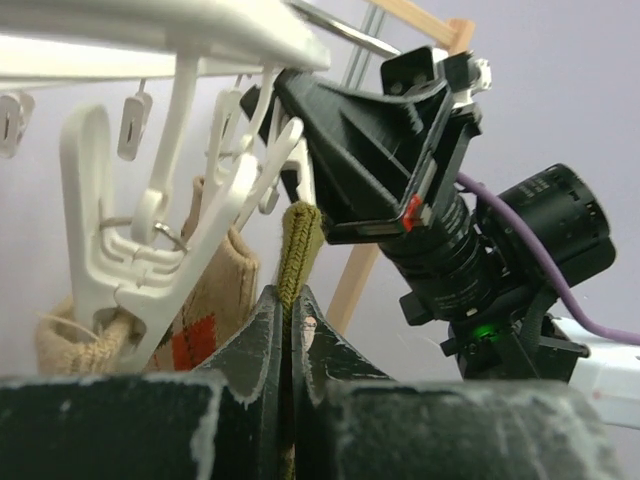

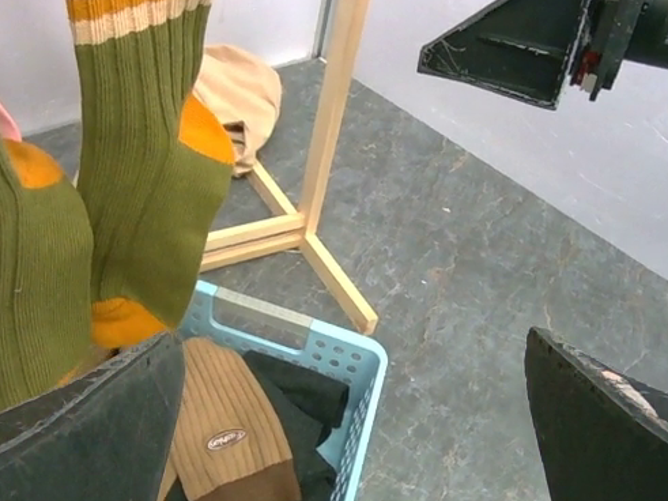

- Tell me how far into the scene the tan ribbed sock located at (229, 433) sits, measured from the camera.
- That's 16.2 inches.
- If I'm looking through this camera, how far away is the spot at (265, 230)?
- Maybe 23.5 inches.
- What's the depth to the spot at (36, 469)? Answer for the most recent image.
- Roughly 3.2 inches from the viewpoint.
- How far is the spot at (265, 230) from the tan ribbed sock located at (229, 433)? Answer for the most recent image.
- The distance is about 9.3 inches.
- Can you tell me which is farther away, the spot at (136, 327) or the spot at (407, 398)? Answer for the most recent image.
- Looks like the spot at (407, 398).
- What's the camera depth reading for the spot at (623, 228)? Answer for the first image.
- That's 25.4 inches.
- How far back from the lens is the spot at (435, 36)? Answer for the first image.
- I'd say 14.2 inches.
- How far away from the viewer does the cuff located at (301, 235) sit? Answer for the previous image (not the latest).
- About 4.9 inches from the camera.
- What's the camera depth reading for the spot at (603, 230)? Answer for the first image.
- About 10.5 inches.
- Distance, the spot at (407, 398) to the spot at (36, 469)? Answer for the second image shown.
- approx 18.5 inches
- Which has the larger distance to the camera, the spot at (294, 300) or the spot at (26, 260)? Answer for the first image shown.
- The spot at (26, 260) is the farther one.
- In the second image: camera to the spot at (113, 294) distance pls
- That's 14.1 inches.
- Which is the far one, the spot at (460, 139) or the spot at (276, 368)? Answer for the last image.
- The spot at (460, 139), I'd say.
